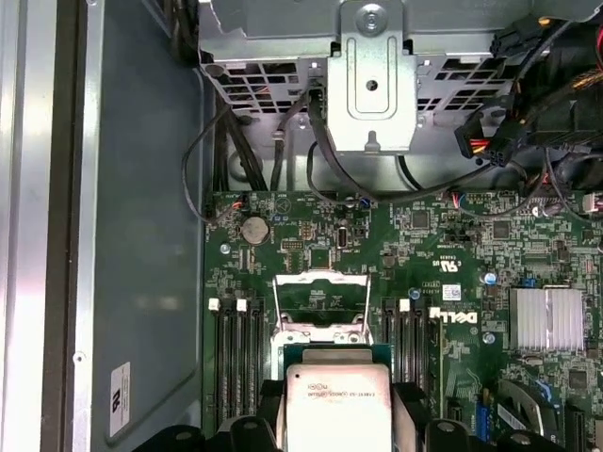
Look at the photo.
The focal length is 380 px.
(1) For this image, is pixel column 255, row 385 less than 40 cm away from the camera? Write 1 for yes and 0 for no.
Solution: 1
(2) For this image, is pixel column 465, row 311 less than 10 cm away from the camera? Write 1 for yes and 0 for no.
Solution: 0
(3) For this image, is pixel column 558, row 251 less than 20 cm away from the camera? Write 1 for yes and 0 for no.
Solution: 0
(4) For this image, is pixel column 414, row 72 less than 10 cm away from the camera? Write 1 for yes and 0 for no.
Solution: 0
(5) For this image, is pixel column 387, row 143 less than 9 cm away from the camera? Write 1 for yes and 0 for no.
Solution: 0
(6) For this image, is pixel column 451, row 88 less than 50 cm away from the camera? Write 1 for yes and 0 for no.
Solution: 1
